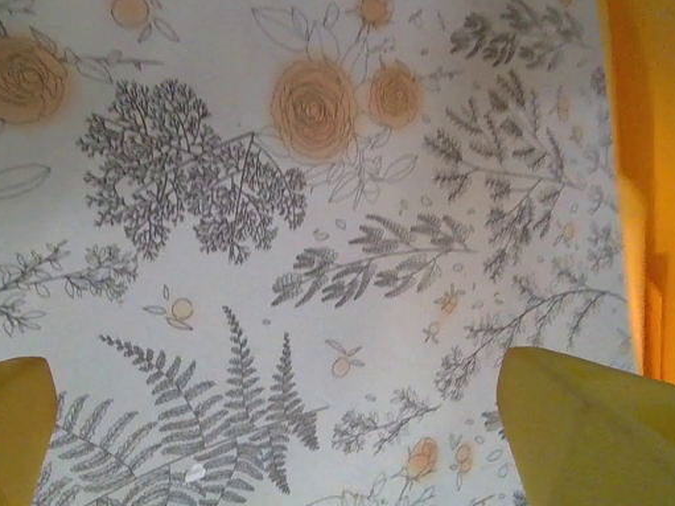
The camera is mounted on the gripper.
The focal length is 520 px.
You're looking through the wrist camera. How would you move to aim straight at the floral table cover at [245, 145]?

1.0cm left, 0.4cm up

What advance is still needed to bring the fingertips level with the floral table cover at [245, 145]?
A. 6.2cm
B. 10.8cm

B

